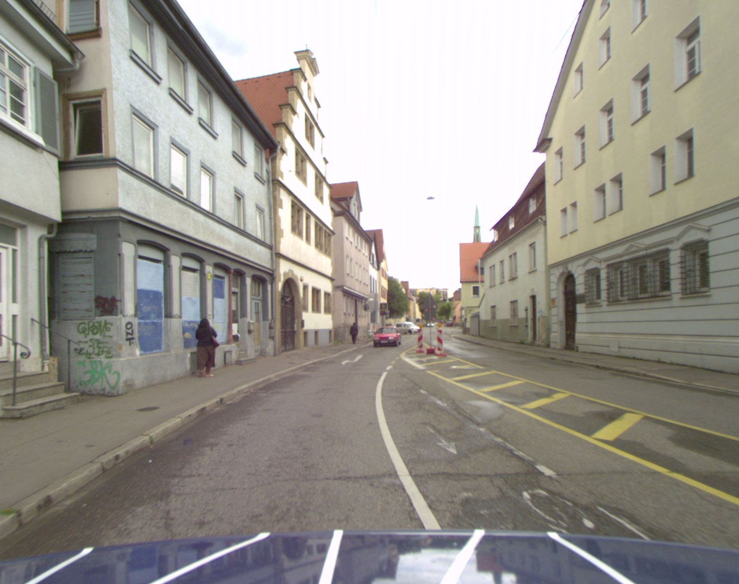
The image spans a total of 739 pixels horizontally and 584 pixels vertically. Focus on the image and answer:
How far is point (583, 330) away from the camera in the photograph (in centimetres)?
1979

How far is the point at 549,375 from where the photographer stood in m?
13.4

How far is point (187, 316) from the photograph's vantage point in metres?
11.5

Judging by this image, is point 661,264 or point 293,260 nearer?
point 661,264

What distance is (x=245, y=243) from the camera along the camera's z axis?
51.4 ft

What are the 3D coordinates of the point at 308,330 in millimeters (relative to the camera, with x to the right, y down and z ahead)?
(-3513, 2220, 23125)

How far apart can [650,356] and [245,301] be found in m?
14.4

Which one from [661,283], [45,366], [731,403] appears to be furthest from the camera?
[661,283]

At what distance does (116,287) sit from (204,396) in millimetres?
3007

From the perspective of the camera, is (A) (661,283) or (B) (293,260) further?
(B) (293,260)

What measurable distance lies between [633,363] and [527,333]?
11.6 m

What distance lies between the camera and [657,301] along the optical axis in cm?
1476

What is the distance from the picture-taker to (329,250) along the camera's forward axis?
27691 millimetres

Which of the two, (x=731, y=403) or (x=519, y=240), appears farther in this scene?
(x=519, y=240)

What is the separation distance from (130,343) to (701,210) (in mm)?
15627

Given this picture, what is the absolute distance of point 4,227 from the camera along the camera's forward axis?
7.04m

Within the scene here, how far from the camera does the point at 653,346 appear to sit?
1477 cm

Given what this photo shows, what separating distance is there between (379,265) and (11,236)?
4613cm

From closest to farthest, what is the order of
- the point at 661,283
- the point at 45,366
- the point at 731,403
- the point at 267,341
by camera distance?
1. the point at 45,366
2. the point at 731,403
3. the point at 661,283
4. the point at 267,341

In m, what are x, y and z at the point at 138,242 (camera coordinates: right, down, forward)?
(-5.30, -1.12, 9.24)

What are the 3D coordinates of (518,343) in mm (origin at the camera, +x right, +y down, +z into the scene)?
(9596, 3445, 27908)

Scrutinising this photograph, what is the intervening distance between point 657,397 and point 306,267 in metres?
16.9

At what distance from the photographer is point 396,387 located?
10.9 metres
